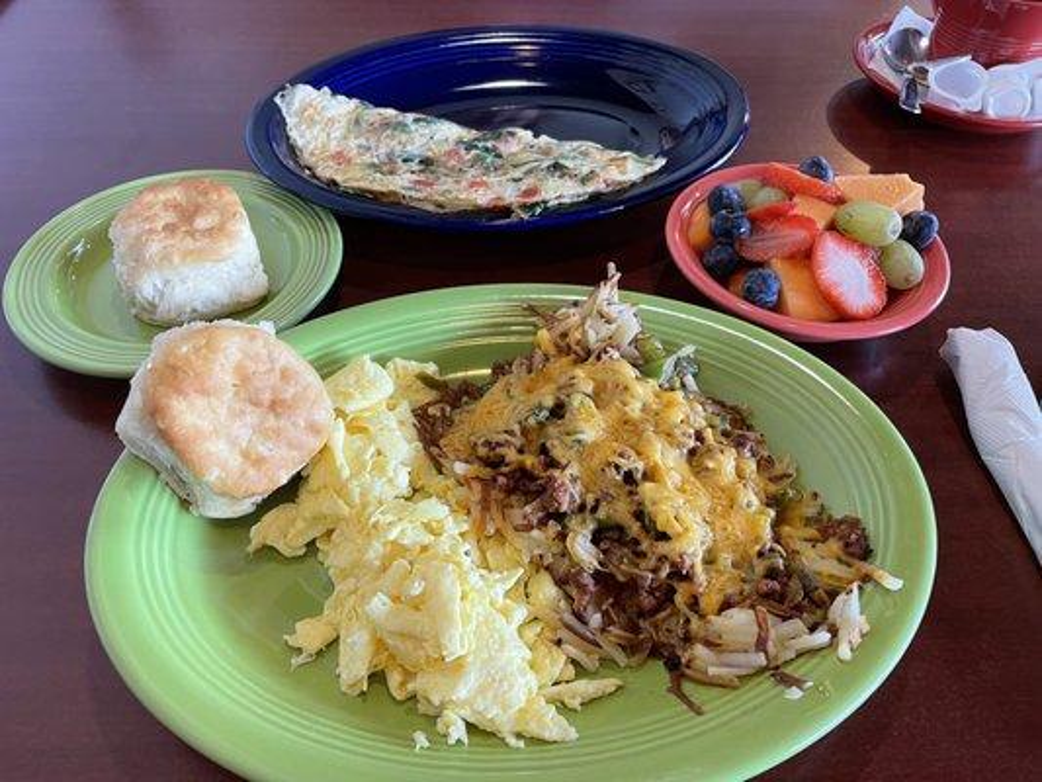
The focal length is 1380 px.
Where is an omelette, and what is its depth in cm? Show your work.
Position in the image: (448, 159)
Endpoints: (288, 131), (659, 167)
Apparent size = sqrt((659 - 288)^2 + (167 - 131)^2) = 373 px
Real size: about 20.5 cm
Depth = focal length * real size / apparent size = 1380 * 20.5 / 373 = 75.8 cm
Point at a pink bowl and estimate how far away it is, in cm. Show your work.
Position in the image: (782, 323)
Endpoints: (667, 233), (923, 317)
Apparent size = sqrt((923 - 667)^2 + (317 - 233)^2) = 269 px
Real size: about 12.6 cm
Depth = focal length * real size / apparent size = 1380 * 12.6 / 269 = 64.6 cm
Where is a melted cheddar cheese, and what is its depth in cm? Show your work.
Position in the image: (630, 462)
Endpoints: (493, 388), (767, 540)
Apparent size = sqrt((767 - 493)^2 + (540 - 388)^2) = 313 px
Real size: about 12.6 cm
Depth = focal length * real size / apparent size = 1380 * 12.6 / 313 = 55.6 cm
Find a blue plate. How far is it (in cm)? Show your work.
Position in the image: (528, 98)
Endpoints: (251, 118), (747, 102)
Apparent size = sqrt((747 - 251)^2 + (118 - 102)^2) = 496 px
Real size: about 29.6 cm
Depth = focal length * real size / apparent size = 1380 * 29.6 / 496 = 82.4 cm
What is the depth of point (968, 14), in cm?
81.2
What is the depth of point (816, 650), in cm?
50.3
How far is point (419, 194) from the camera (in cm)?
72.2
